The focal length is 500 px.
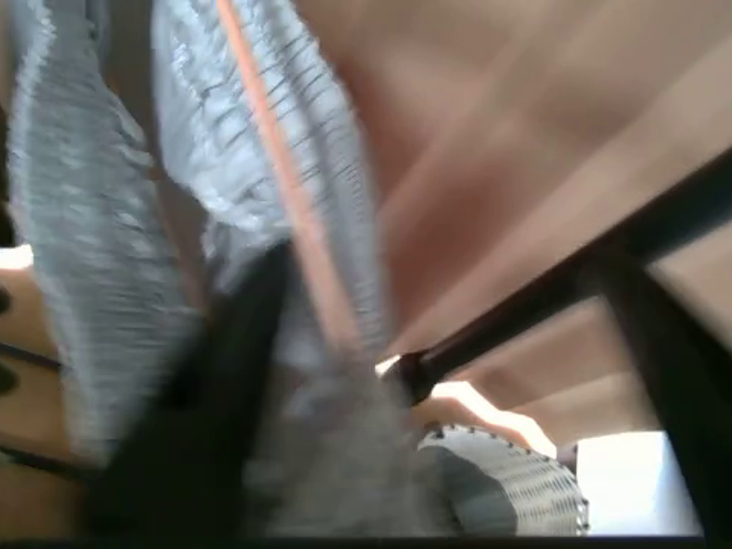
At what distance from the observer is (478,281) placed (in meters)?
0.732

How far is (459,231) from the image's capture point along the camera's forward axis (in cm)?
65.9

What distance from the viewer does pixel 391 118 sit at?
53.4cm

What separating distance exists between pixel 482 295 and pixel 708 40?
46.1 centimetres

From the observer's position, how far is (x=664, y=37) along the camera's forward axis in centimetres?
36.8

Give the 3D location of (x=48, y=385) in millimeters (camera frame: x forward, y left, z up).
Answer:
(905, 546, -191)

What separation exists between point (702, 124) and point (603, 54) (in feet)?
0.393

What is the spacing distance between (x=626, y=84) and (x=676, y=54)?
0.145ft

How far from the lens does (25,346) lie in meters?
0.907

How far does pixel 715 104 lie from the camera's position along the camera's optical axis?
40.3 cm

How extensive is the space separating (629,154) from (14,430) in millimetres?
1002

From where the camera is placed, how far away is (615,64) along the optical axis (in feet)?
1.311

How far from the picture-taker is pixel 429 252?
0.719 m

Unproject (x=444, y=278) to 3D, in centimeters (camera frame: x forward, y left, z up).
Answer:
(75.9, -12.1, -0.6)

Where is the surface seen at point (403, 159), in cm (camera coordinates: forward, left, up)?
(58.4, -4.4, 13.5)

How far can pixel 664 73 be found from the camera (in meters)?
0.393
